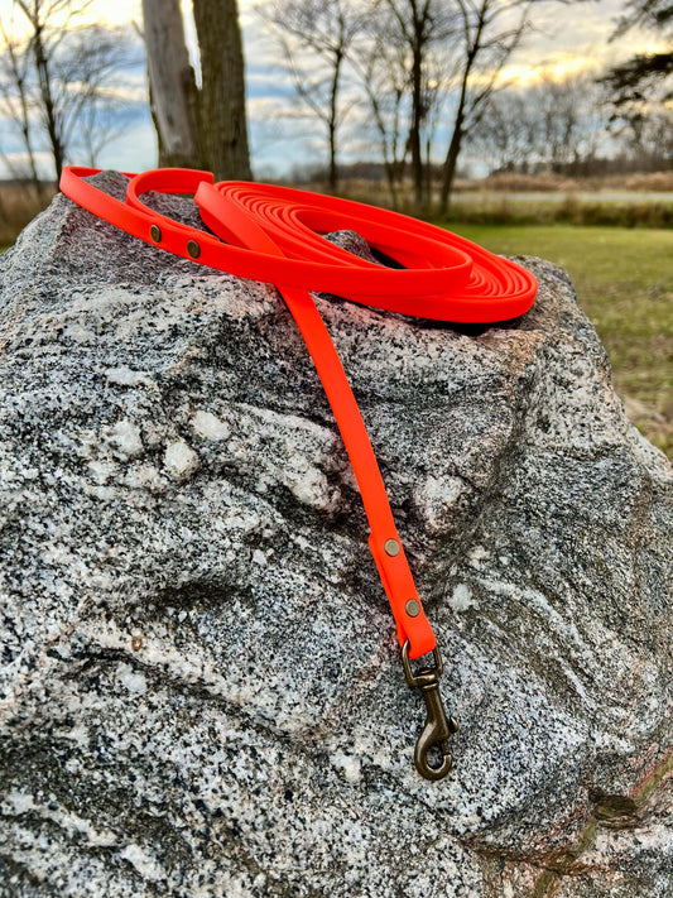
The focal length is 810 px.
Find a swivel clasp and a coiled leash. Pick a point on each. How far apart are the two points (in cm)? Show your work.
Swivel clasp: at (434, 718), depth ~ 40.8 cm
Coiled leash: at (328, 268), depth ~ 42.3 cm
Difference across the image ~ 23.7 cm
Depth difference = 42.3 - 40.8 = 1.5 cm
Straight-line distance = sqrt(difference across the image**2 + depth difference**2) = sqrt(23.7**2 + 1.5**2) = 23.7 cm
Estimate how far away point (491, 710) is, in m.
0.426
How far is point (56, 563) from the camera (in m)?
0.395
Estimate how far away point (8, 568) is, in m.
0.392
